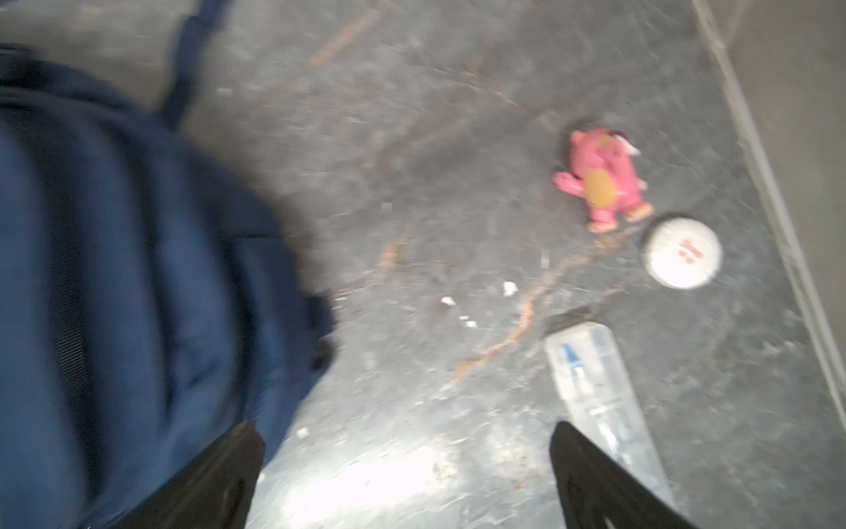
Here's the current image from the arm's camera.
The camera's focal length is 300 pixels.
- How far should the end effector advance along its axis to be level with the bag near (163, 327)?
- Around 59 mm forward.
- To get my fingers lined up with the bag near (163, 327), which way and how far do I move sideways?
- Best guess: 120 mm to the left.
